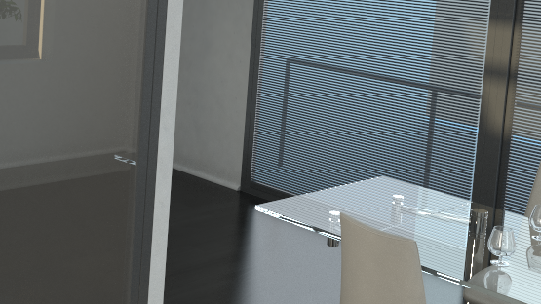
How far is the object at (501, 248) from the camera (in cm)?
318.2
